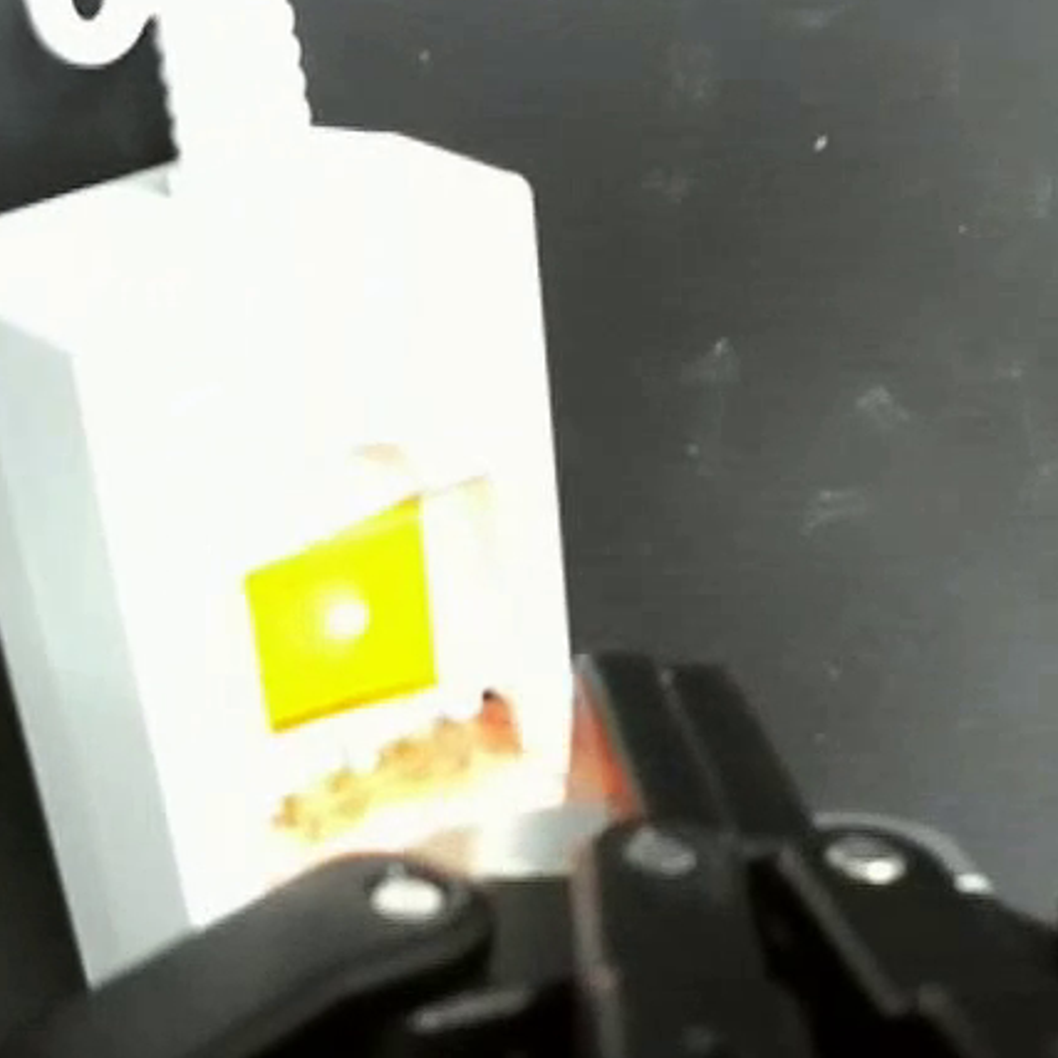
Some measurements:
Does the bright yellow square near 340,608 measure wider than 0.7 centimeters across? True or false?
Answer: True.
Depth of the bright yellow square near 340,608 from the viewer?
Answer: Roughly 17.2 centimeters from the viewpoint.
